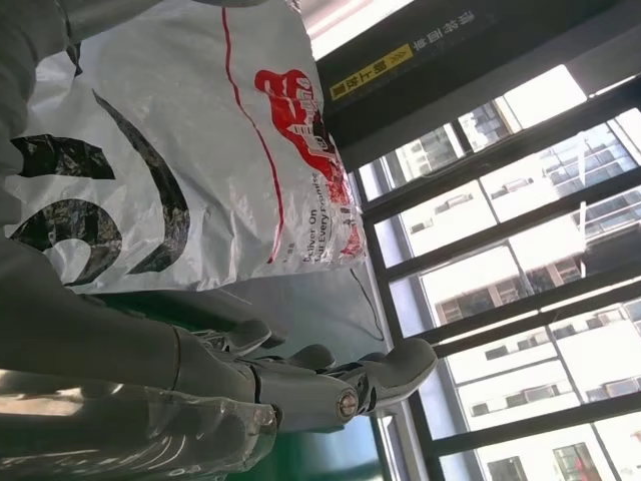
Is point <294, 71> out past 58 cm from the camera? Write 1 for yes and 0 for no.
0
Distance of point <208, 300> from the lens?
31 cm
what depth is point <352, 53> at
44 cm
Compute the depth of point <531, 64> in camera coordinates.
36 cm
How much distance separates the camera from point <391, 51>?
42 cm
